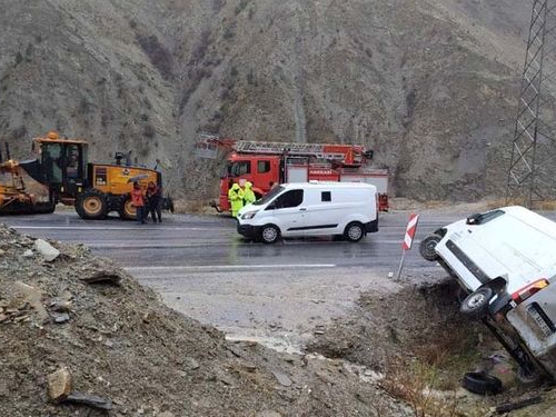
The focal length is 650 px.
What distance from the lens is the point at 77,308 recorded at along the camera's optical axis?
5715 mm

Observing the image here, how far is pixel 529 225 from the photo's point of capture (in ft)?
33.9

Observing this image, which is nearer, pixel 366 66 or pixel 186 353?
pixel 186 353

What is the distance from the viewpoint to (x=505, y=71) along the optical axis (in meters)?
51.1

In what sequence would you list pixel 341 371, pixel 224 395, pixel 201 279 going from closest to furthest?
pixel 224 395
pixel 341 371
pixel 201 279

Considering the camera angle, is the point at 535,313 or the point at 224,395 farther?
the point at 535,313

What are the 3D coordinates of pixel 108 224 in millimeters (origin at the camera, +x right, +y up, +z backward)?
(-5578, -513, -21750)

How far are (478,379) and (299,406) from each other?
4.36 meters

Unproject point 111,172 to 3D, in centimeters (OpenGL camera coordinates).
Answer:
(-600, 129, -2385)

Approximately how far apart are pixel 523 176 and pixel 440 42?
15917 millimetres

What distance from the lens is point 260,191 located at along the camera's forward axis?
27297mm

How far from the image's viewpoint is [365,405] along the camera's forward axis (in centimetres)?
701

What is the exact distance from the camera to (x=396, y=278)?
1282 centimetres

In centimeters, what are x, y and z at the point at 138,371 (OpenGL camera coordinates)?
(-114, -134, -541)

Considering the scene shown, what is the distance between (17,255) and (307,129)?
42.1m

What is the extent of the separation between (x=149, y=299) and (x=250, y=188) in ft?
57.2

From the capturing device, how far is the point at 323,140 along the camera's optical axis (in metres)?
46.9

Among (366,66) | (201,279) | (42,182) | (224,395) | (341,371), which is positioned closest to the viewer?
(224,395)

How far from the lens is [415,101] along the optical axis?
5019 centimetres

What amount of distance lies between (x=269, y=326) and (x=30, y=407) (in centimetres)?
506

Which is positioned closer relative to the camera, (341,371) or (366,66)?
(341,371)

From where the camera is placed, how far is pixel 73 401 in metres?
4.75

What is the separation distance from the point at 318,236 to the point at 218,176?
25573 millimetres
